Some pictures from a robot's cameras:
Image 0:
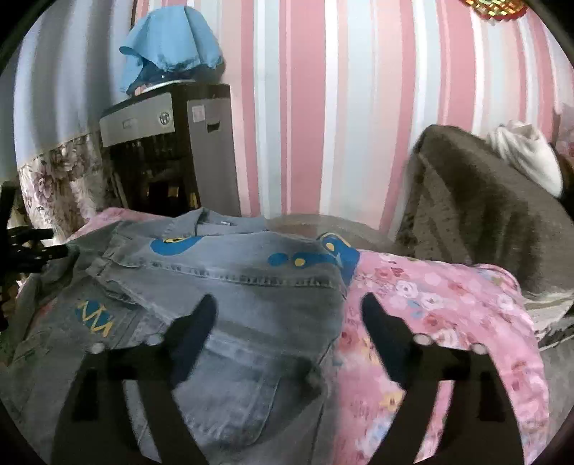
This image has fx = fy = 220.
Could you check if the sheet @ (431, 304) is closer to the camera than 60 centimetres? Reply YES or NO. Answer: YES.
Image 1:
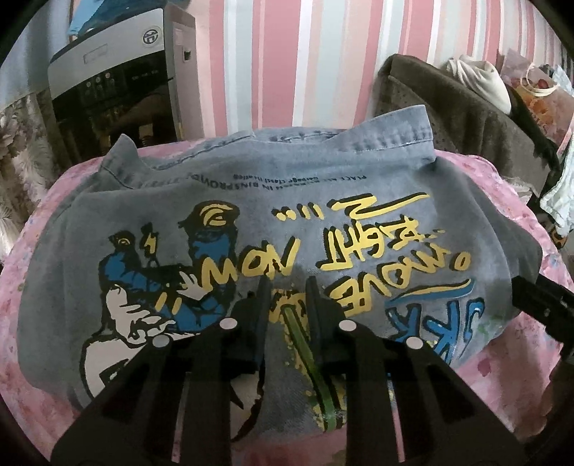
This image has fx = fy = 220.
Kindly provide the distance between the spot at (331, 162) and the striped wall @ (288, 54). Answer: 62.0 centimetres.
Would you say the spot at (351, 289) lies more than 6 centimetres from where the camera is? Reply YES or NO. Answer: YES.
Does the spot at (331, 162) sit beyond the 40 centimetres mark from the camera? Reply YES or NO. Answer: NO.
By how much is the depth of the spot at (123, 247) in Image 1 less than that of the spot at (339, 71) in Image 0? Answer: 41.8 centimetres.
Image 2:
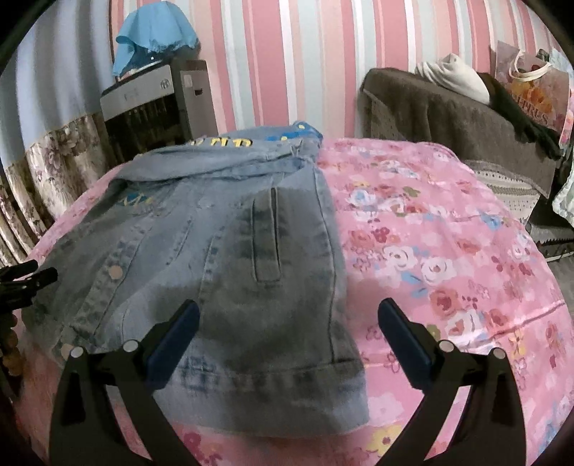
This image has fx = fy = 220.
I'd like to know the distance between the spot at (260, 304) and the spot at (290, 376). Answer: 5.2 centimetres.
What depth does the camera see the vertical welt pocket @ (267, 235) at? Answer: 18.0 centimetres.
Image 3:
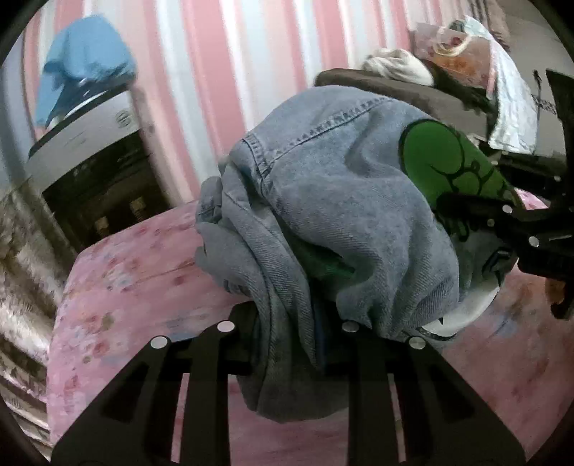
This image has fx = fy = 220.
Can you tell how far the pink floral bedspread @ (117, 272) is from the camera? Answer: 27.8 centimetres.
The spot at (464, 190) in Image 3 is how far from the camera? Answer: 11.0 centimetres.
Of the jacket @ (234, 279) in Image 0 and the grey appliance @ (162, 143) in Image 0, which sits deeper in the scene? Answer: The grey appliance.
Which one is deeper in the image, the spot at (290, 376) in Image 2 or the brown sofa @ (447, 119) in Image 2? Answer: The brown sofa @ (447, 119) in Image 2.
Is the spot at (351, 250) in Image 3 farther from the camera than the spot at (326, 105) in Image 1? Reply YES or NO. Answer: NO.
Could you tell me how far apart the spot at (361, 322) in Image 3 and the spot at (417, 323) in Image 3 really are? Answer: 3.2 centimetres.
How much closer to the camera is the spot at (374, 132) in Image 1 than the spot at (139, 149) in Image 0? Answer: 28.5 centimetres.
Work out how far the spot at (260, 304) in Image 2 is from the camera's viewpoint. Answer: 14.0 centimetres.
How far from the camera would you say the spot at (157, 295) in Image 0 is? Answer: 22.1 centimetres.
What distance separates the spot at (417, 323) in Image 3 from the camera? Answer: 8.5 centimetres.
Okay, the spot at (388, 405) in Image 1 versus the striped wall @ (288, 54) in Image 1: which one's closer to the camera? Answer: The spot at (388, 405) in Image 1.
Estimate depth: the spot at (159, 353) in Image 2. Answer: 6.1 centimetres.
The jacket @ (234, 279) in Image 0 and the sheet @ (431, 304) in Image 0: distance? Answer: 25.6 centimetres.
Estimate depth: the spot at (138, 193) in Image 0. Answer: 62.5 centimetres.
